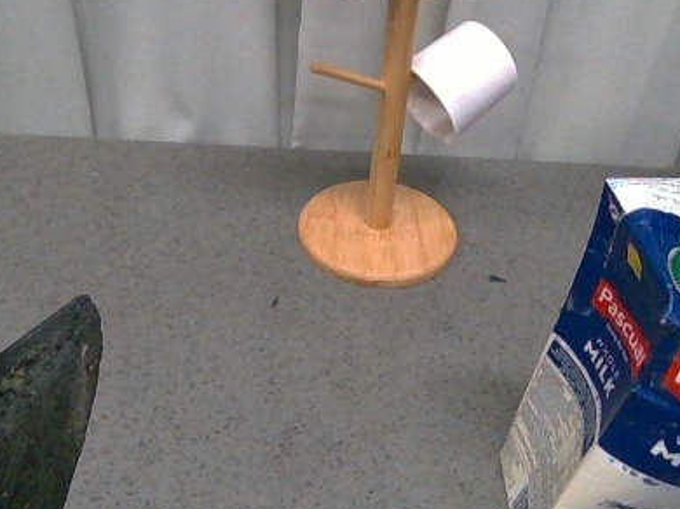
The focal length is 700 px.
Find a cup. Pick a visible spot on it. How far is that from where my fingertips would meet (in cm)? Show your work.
Where the fingertips would meet: at (392, 321), depth ≈ 10.2 cm
Cup: at (464, 72), depth ≈ 49.5 cm
Forward = object depth - fingertip depth = 49.5 - 10.2 = 39.3 cm
Right of the fingertips ≈ 9.1 cm
Down from the fingertips ≈ -10.6 cm
Distance = sqrt(forward^2 + right^2 + down^2) = sqrt(39.3^2 + 9.1^2 + (-10.6)^2) = 41.7 cm
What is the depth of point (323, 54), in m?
0.617
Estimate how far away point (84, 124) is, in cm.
68.4
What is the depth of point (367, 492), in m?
0.385
